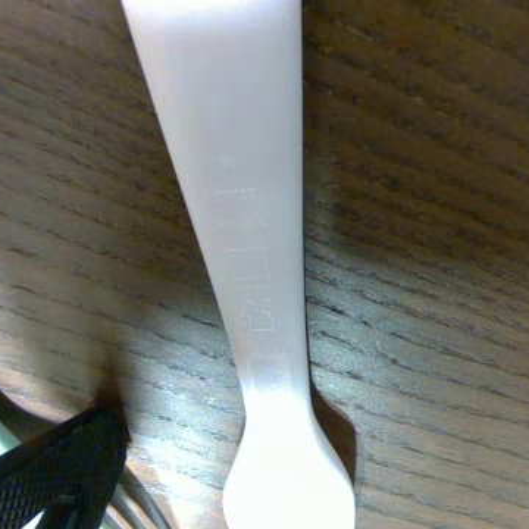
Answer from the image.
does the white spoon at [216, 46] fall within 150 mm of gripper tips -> Yes
